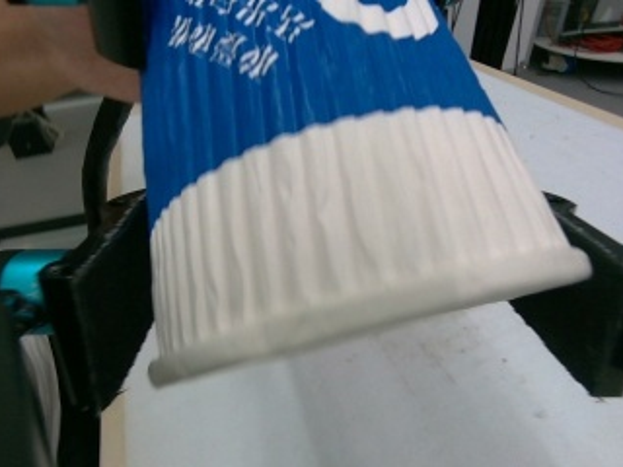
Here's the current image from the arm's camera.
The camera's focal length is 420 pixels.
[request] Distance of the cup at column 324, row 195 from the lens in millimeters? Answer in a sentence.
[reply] From where the picture was taken, the cup at column 324, row 195 is about 71mm away.
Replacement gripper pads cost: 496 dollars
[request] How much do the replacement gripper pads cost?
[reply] 496 dollars
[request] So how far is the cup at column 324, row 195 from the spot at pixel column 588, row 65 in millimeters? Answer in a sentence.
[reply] From the cup at column 324, row 195 to the spot at pixel column 588, row 65 it is 3442mm.
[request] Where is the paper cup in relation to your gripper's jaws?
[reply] The paper cup is between the two black jaws of your gripper.
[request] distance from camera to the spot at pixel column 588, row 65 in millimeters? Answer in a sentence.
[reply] In this image, the depth of the spot at pixel column 588, row 65 is roughly 2795mm.
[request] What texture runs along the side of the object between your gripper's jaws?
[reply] Vertical ridges
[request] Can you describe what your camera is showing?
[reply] A ridged blue and white paper cup is tilted between the black jaws of your gripper above a white tabletop, with part of a person's hand or arm at the left.
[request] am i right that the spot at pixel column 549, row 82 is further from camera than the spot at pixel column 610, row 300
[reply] yes
